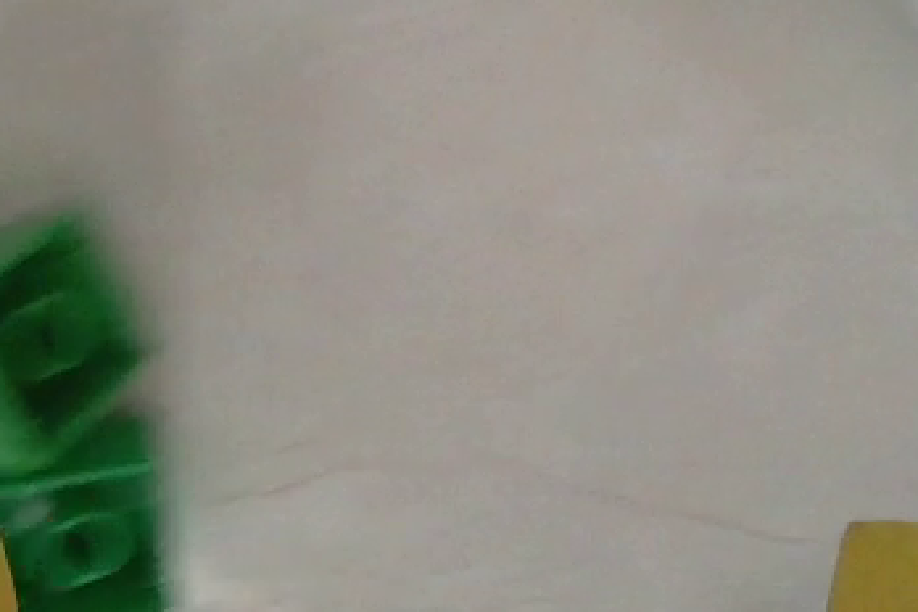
Query: With pixel x increasing to the right, is the image centre's x minus the green lego at pixel x=1, y=341's x-coordinate positive or negative?
Result: positive
Query: If the gripper swept sideways toward the green lego at pixel x=1, y=341, which of its sides, right or left, would the gripper reach first, as seen from the camera?
Result: right
Query: If the robot turned its wrist camera as little as possible so that the green brick at pixel x=77, y=520 just slipped out of view, would it turn left or right?
Result: right
Query: Suppose a haze effect is added that grows stronger toward the top of the picture; which of the green brick at pixel x=77, y=520 or the green lego at pixel x=1, y=341 looks hazier?
Result: the green lego
